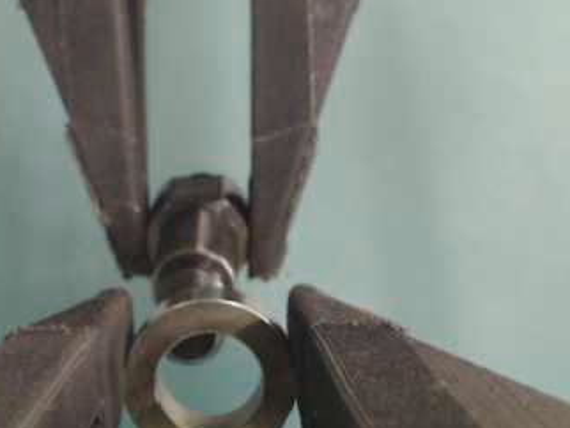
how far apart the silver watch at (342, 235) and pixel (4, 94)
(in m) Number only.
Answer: Not visible
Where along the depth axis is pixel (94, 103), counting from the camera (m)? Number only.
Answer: 0.131
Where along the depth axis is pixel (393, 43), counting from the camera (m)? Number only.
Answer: 0.300
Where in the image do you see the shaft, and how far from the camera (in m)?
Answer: (193, 243), 0.138 meters
